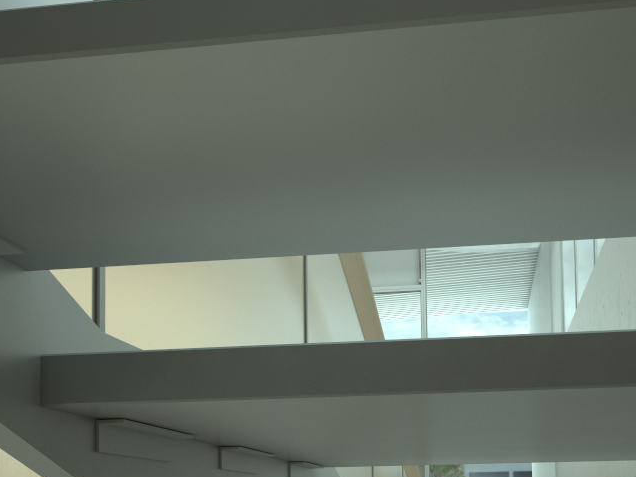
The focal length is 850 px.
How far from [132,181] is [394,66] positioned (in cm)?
32

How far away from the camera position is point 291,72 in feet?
2.19

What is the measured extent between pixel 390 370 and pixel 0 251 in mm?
487

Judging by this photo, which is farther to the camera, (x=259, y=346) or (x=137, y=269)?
(x=137, y=269)

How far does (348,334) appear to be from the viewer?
3.75 meters

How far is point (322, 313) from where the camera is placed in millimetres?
3205

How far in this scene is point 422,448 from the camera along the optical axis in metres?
1.97

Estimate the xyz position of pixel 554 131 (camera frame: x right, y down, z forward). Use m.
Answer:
(0.20, -0.09, 0.75)

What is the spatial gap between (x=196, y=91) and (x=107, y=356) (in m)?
0.55

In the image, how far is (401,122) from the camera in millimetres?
741

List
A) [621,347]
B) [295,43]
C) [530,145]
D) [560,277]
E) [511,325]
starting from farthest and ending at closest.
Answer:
[511,325] > [560,277] > [621,347] > [530,145] > [295,43]

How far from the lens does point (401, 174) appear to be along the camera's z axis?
2.77ft

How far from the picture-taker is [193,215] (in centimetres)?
96

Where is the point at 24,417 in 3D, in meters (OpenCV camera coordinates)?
(-0.38, 0.23, 1.10)

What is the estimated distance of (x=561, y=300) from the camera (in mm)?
11052

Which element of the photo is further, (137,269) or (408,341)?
(137,269)

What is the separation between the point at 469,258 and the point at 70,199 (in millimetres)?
12580

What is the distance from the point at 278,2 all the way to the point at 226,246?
1.52ft

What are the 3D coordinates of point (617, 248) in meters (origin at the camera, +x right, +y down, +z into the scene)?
(2.14, 0.06, 6.12)

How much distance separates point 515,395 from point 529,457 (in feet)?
4.65

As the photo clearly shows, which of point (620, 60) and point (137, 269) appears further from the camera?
point (137, 269)

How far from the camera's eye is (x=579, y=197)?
35.3 inches

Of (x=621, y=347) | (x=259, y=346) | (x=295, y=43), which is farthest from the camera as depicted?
(x=259, y=346)
